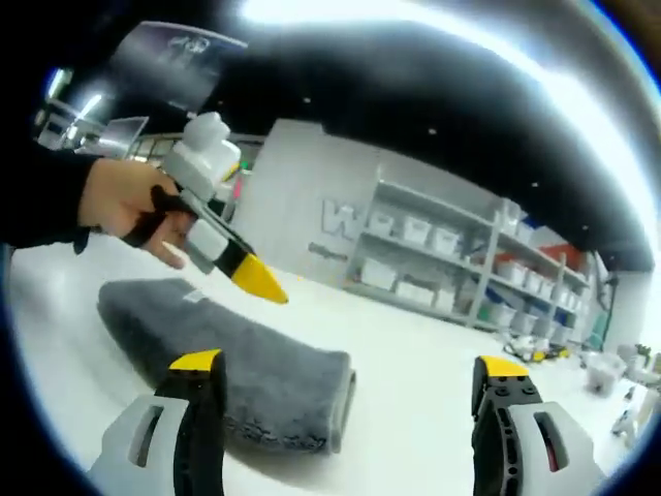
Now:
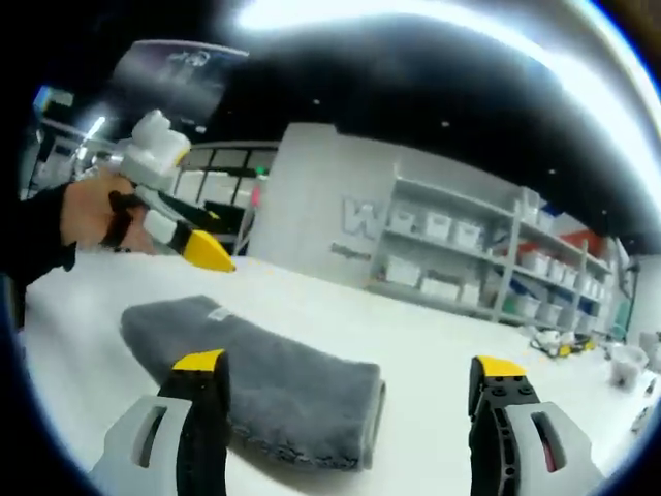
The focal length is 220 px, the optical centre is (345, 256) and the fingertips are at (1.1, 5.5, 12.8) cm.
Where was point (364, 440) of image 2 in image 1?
[332, 421]
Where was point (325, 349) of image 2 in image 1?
[298, 338]
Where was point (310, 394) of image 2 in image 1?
[280, 377]
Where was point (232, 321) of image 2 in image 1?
[206, 304]
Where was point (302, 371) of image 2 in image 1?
[273, 355]
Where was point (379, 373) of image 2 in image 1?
[349, 362]
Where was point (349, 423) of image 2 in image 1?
[318, 405]
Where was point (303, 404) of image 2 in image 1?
[272, 386]
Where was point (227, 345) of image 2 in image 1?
[202, 327]
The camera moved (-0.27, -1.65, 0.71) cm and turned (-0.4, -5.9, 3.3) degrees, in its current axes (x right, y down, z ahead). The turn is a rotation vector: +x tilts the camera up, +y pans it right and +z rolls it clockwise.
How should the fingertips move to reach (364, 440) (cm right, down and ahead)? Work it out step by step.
Same point in image 1: (332, 421)
Lens distortion: too large to triangulate
Depth ≈ 11.1 cm
Right of the camera ≈ 1.3 cm
Down from the camera ≈ 12.6 cm
Offset = (right, down, depth) − fingertips = (1.3, 12.6, 11.1) − (1.1, 5.5, 12.8) = (0.2, 7.1, -1.7) cm
Would closing now pinch that exact spot? no
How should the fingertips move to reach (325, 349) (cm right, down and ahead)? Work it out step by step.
Same point in image 1: (298, 338)
Lens distortion: small
Without the rotation = (298, 338) rotated by (0.4, 5.9, -3.3) degrees = (326, 337)
Parallax in y = 337 − 349 = -12 px
Pixels from centre = 337 − 256 = 81 px
Depth = (focal length × move down − pixels from centre × move ahead) ÷ parallax = (220 × (-1.65) − 81 × 0.71) ÷ (-12) = (-363 − 57.51) ÷ (-12) = -420.51 ÷ (-12) = 35.0 cm
Right of the camera ≈ -3.3 cm
Down from the camera ≈ 15.8 cm
Offset = (right, down, depth) − fingertips = (-3.3, 15.8, 35.0) − (1.1, 5.5, 12.8) = (-4.4, 10.3, 22.2) cm
Would closing now pinch that exact spot? no
